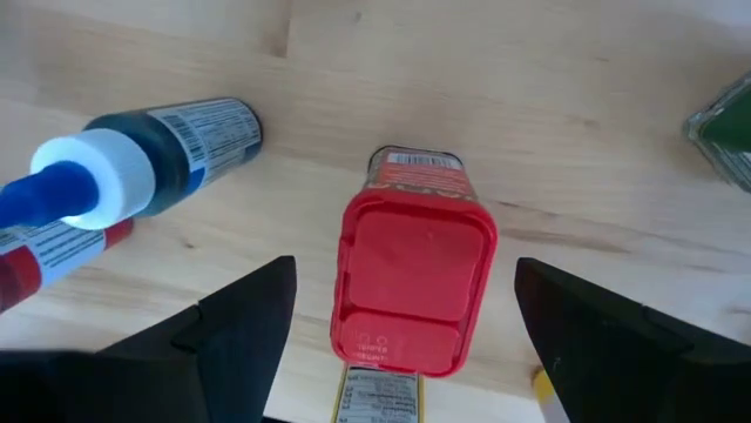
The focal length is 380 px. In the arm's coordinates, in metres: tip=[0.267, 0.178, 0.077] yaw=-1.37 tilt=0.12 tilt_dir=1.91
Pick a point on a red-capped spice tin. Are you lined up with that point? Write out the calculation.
Red-capped spice tin: at (418, 240)
Going straight down, the gripper lands at: (411, 260)
Gap right in the image ≈ 0.001 m
Gap up in the image ≈ 0.007 m
Image right, in the arm's axes = (cos(yaw), sin(yaw)) = (cos(-1.37), sin(-1.37)) = (0.199, -0.980)
Image up, in the arm's axes = (-sin(yaw), cos(yaw)) = (0.980, 0.199)
Move = gap right × image right + gap up × image up = 0.001 × (0.199, -0.980) + 0.007 × (0.980, 0.199) = (0.007, 0.000) m
Goal = tip + move = (0.267, 0.178) + (0.007, 0.000) = (0.274, 0.178) m
Distance to move = √(0.007² + 0.000²) = 0.007 m
Lined up (within 0.02 m)? 0.007 < 0.02, so yes
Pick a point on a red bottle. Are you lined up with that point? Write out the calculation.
Red bottle: at (48, 250)
Going straight down, the gripper lands at: (411, 260)
Gap right in the image ≈ -0.158 m
Gap up in the image ≈ -0.022 m, ignoring height (the point only appears above the landing spot because of the viewpoint)
Image right, in the arm's axes = (cos(yaw), sin(yaw)) = (cos(-1.37), sin(-1.37)) = (0.199, -0.980)
Image up, in the arm's axes = (-sin(yaw), cos(yaw)) = (0.980, 0.199)
Move = gap right × image right + gap up × image up = -0.158 × (0.199, -0.980) + (-0.022) × (0.980, 0.199) = (-0.053, 0.150) m
Goal = tip + move = (0.267, 0.178) + (-0.053, 0.150) = (0.214, 0.328) m
Distance to move = √((-0.053)² + 0.150²) = 0.159 m
Lined up (within 0.02 m)? 0.159 ≥ 0.02, so no
